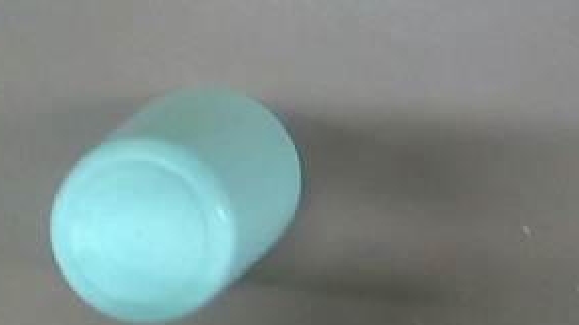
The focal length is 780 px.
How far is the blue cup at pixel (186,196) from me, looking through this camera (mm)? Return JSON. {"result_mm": 228}
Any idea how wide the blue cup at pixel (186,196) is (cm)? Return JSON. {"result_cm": 5.7}
